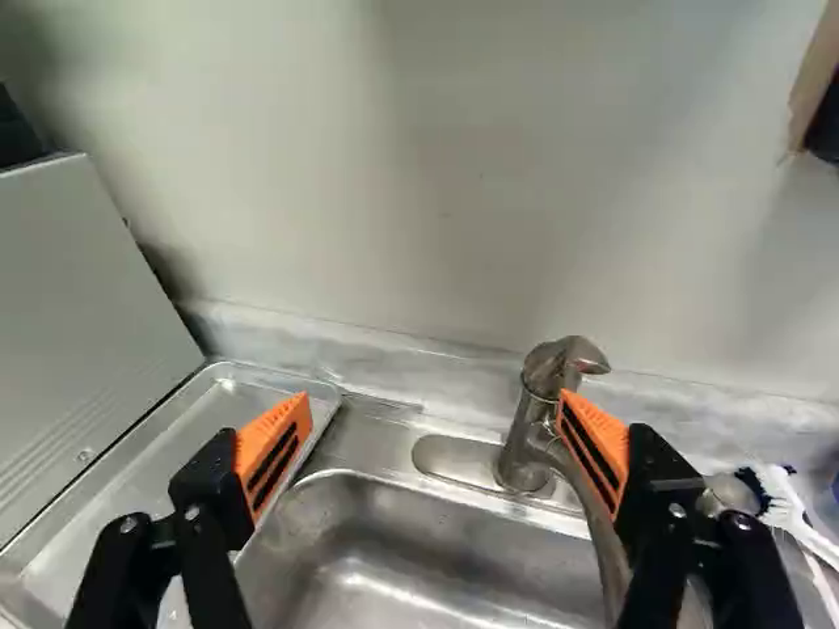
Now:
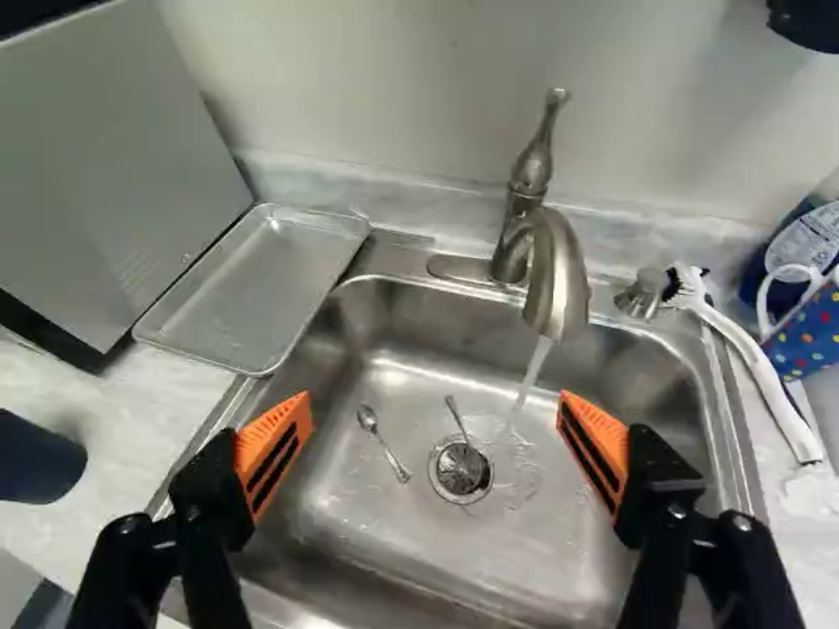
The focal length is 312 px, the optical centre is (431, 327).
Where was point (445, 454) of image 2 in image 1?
out of view
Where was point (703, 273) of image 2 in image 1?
[788, 474]
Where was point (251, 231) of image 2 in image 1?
[195, 396]
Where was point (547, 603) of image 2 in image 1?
out of view
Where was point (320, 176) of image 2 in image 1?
[288, 334]
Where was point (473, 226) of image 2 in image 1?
[473, 396]
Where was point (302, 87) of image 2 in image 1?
[270, 247]
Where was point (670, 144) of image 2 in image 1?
[720, 320]
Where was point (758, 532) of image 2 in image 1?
on the gripper
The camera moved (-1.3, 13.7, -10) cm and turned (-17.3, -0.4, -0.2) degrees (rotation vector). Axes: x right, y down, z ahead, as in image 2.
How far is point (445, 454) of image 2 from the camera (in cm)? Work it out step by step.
In image 1: out of view, so can't triangulate
Depth: about 56.0 cm
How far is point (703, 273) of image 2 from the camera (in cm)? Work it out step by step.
In image 1: (788, 474)
Lens distortion: too large to triangulate
Depth: about 44.8 cm
